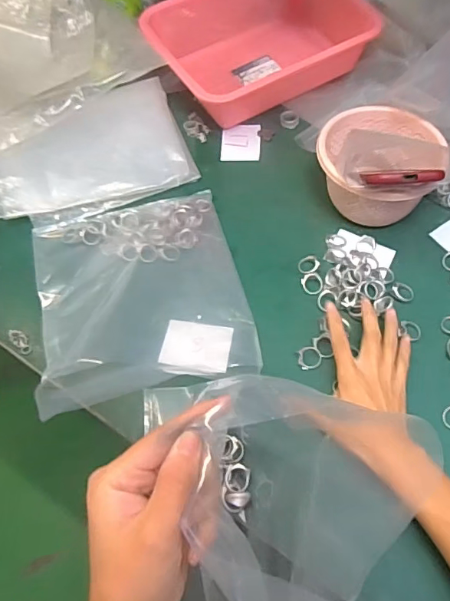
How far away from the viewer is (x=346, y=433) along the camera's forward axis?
0.430 metres

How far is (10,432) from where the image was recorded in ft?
4.118

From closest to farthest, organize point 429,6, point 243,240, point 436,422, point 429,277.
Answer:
point 436,422
point 429,277
point 243,240
point 429,6

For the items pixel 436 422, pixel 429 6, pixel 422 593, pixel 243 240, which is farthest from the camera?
pixel 429 6

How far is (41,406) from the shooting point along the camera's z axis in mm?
406

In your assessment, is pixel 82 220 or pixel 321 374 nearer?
pixel 321 374

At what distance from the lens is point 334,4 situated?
0.725 metres

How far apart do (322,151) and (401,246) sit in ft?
0.494

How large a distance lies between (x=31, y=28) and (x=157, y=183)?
28.9 centimetres

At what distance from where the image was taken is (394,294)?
534mm

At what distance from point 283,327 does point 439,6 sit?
1.765ft

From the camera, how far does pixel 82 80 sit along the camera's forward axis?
0.676 meters

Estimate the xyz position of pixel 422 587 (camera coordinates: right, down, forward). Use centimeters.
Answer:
(16.8, 24.2, 38.9)

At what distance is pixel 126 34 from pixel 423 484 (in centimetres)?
66.2

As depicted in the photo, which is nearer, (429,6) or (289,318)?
(289,318)

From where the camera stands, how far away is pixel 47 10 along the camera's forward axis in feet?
2.295

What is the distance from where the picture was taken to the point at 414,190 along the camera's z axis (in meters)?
0.509

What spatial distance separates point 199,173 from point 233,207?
7.1 cm

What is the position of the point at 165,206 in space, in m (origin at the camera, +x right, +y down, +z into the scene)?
(-0.070, -0.116, 0.611)

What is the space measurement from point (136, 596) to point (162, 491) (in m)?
0.050

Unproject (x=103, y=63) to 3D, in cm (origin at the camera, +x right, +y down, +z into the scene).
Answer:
(-16.2, -32.3, 68.9)

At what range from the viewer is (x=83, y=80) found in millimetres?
679

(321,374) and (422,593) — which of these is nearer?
(422,593)
